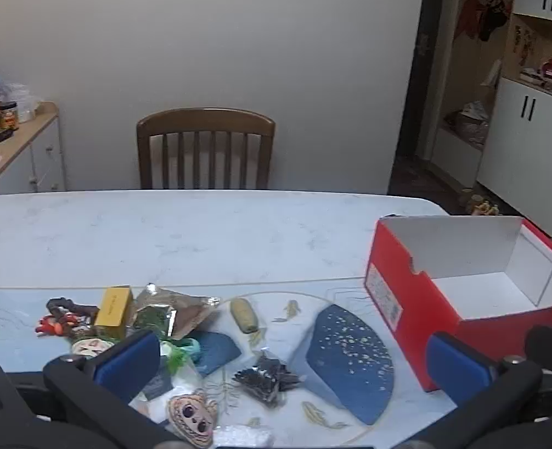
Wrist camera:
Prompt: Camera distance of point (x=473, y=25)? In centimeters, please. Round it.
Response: 274cm.

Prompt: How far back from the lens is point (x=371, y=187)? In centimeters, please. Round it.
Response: 168cm.

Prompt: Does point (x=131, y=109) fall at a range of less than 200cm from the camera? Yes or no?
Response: Yes.

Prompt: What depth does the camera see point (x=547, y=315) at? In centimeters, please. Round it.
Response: 38cm.

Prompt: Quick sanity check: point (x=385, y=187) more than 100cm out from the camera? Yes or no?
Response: Yes.

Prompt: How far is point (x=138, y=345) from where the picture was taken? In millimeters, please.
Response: 123mm.

